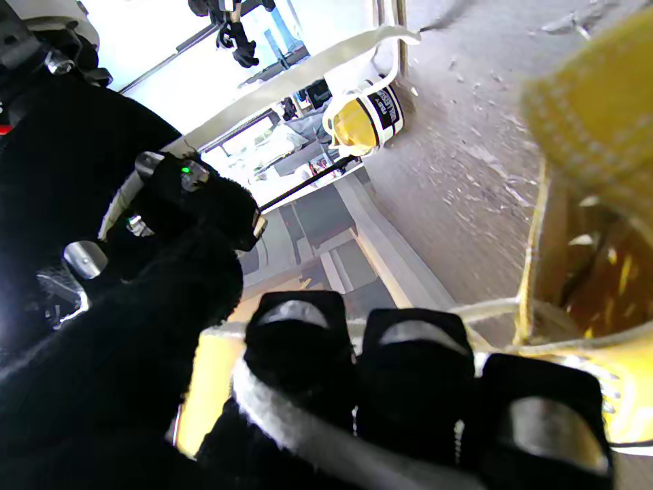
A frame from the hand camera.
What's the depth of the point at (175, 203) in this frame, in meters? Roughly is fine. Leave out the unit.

0.14

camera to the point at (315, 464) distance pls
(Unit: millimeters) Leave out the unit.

63

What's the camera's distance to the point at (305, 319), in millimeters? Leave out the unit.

75

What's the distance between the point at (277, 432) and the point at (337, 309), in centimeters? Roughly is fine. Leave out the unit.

3

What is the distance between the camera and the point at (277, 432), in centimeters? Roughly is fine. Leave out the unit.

7

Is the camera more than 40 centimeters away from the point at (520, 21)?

No

